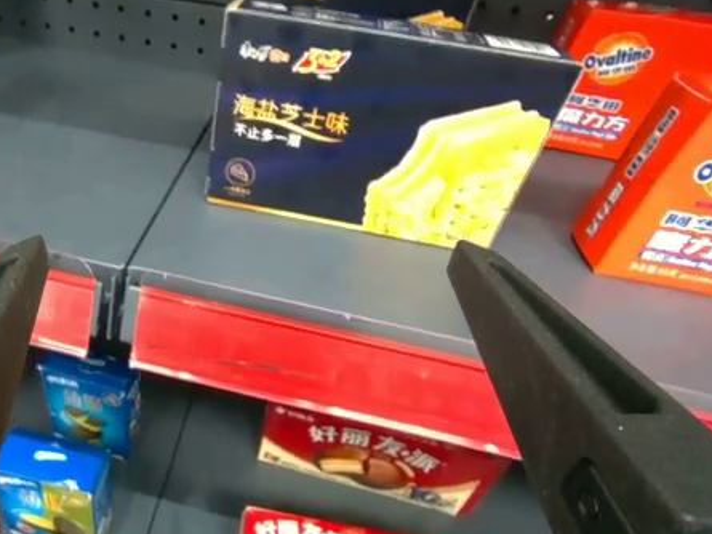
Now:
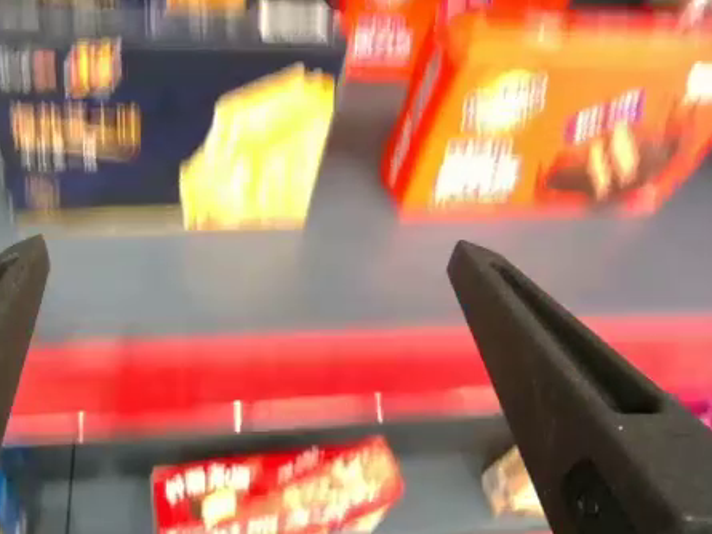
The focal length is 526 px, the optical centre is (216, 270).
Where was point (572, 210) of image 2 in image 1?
out of view
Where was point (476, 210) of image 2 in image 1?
[686, 291]
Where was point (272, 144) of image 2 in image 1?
[468, 172]
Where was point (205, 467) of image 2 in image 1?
[300, 523]
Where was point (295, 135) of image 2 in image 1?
[494, 166]
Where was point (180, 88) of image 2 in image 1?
[392, 101]
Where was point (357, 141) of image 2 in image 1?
[549, 204]
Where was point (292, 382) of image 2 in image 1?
[445, 406]
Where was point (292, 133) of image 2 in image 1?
[492, 164]
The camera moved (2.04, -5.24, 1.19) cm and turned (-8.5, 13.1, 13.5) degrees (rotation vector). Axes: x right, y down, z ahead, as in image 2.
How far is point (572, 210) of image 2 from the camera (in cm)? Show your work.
In image 1: out of view, so can't triangulate
Depth by eye ≈ 34.5 cm
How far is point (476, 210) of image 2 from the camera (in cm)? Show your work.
In image 1: (686, 291)
Lens distortion: small
With the camera's turn undone = (686, 291) rotated by (8.5, -13.1, -13.5) degrees = (495, 133)
Disparity in y = 133 - 210 = -77 px
Pixels from centre = 133 - 270 = -137 px
Depth = (focal length × move down - pixels from centre × move ahead) / disparity = (526 × (-5.24) - (-137) × 1.19) / (-77) = (-2756.24 - (-163.03)) / (-77) = -2593.21 / (-77) = 33.7 cm
